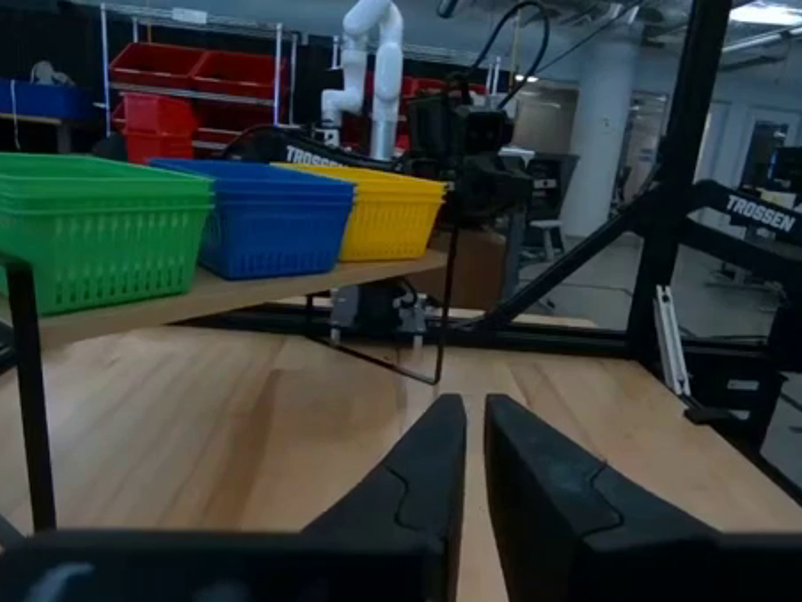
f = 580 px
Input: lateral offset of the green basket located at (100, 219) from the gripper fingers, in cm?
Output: Something like 18.3 cm to the left.
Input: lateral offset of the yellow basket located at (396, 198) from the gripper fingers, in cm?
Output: Something like 4.0 cm to the left.
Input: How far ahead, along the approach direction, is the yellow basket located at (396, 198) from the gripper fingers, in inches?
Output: I'd say 16.1 in.
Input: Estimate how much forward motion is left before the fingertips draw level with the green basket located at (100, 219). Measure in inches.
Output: Roughly 7.9 in.
